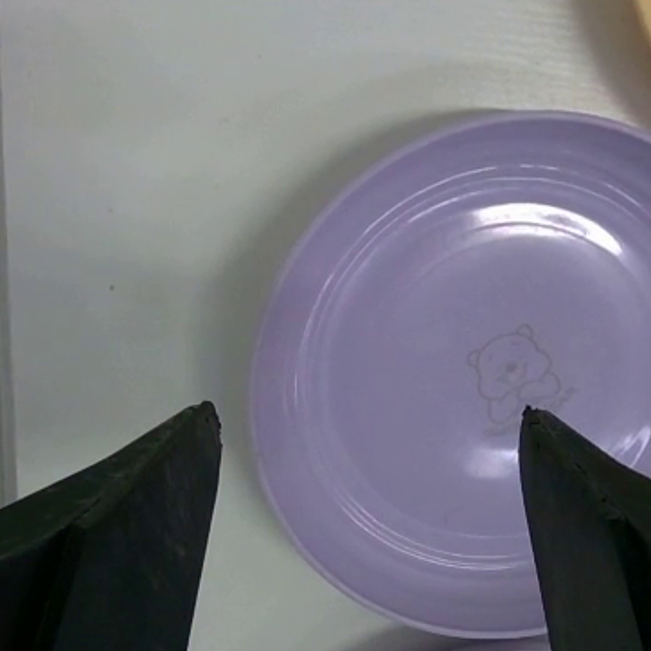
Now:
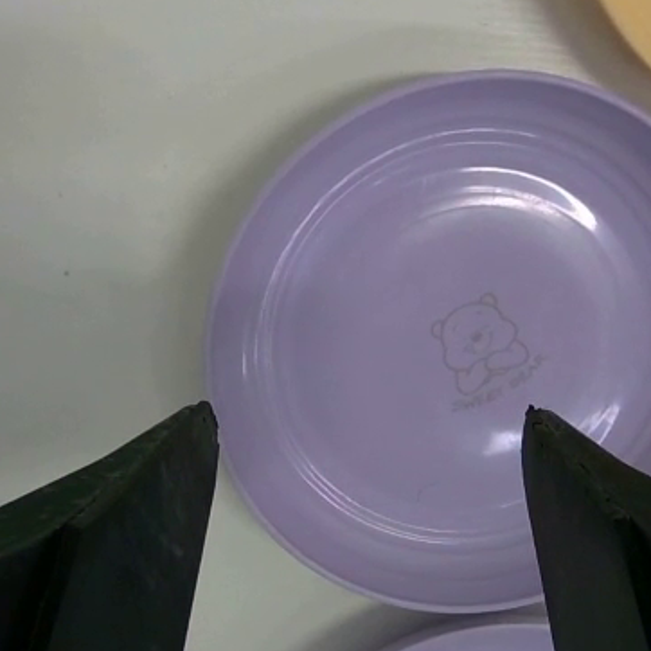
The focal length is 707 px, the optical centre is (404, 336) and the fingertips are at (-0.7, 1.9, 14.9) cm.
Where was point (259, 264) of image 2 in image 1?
[306, 287]
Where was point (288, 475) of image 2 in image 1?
[319, 495]
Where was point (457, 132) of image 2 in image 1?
[504, 167]
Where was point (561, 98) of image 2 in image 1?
[606, 139]
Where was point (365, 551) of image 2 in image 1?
[390, 573]
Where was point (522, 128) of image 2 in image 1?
[566, 166]
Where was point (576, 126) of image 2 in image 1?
[620, 167]
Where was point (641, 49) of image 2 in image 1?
out of view
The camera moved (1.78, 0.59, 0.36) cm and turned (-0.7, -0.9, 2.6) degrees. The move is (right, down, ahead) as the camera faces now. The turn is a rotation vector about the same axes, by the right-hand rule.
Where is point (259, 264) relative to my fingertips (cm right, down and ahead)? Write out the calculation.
Match in image 1: (306, 287)
Lens distortion: small
Without the rotation = (306, 287) rotated by (0.7, 0.9, -2.6) degrees = (315, 283)
Shift in x = 315 − 259 = 56 px
Pixels from centre = 315 − 404 = -89 px
Depth = (focal length × move right − pixels from centre × move ahead) / shift = (707 × 1.78 − (-89) × 0.36) / 56 = (1258.46 − (-32.04)) / 56 = 1290.5 / 56 = 23.0 cm
Right of the camera = (x − centre x) × depth / focal length = (259 − 404) × 23.0 / 707 = -4.7 cm
Down from the camera = (y − centre y) × depth / focal length = (264 − 336) × 23.0 / 707 = -2.3 cm
Offset = (right, down, depth) − fingertips = (-4.7, -2.3, 23.0) − (-0.7, 1.9, 14.9) = (-4.0, -4.2, 8.1) cm
Would closing now pinch that exact spot? no
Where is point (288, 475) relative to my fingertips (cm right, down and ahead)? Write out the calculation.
Match in image 1: (319, 495)
Lens distortion: small
Without the rotation = (319, 495) rotated by (0.7, 0.9, -2.6) degrees = (338, 489)
Shift in x = 338 − 288 = 50 px
Pixels from centre = 338 − 404 = -66 px
Depth = (focal length × move right − pixels from centre × move ahead) / shift = (707 × 1.78 − (-66) × 0.36) / 50 = (1258.46 − (-23.76)) / 50 = 1282.22 / 50 = 25.6 cm
Right of the camera = (x − centre x) × depth / focal length = (288 − 404) × 25.6 / 707 = -4.2 cm
Down from the camera = (y − centre y) × depth / focal length = (475 − 336) × 25.6 / 707 = 5.0 cm
Offset = (right, down, depth) − fingertips = (-4.2, 5.0, 25.6) − (-0.7, 1.9, 14.9) = (-3.5, 3.1, 10.7) cm
Would closing now pinch that exact spot? no
